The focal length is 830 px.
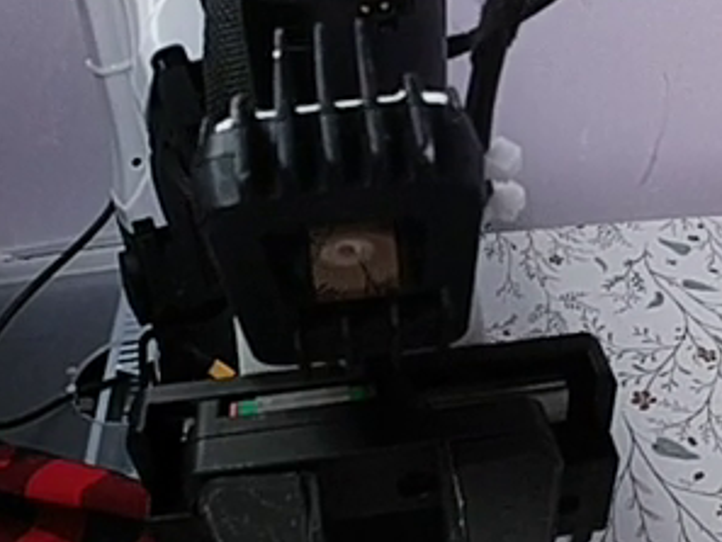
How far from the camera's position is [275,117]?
0.318ft

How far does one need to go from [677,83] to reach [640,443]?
0.392 metres

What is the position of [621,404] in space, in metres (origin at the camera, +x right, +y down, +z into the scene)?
(0.179, 0.091, 0.547)

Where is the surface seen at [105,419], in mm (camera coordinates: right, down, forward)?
(-184, 104, 570)

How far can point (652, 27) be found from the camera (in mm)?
710

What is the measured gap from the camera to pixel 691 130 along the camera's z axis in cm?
77.0

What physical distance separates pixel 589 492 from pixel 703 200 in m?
0.729

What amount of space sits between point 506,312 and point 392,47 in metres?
0.470

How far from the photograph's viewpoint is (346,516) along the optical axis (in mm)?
152

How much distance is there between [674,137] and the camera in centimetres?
77.5

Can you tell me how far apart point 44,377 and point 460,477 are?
542mm

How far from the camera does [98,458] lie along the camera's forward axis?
21.09 inches

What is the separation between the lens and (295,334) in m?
0.122

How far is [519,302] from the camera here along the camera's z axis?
650mm

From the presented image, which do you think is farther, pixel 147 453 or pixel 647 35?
pixel 647 35

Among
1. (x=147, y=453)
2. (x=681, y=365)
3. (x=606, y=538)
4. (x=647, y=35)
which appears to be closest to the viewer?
(x=147, y=453)

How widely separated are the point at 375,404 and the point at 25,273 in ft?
2.183

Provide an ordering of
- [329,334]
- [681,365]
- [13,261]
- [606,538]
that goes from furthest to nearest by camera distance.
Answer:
[13,261] → [681,365] → [606,538] → [329,334]

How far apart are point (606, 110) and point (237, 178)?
0.719 m

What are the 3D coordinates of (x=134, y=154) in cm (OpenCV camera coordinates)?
(-12.8, -6.7, 45.8)

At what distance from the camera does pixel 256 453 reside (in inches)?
5.88

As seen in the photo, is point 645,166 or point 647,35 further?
point 645,166

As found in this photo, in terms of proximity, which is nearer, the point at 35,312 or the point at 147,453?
the point at 147,453
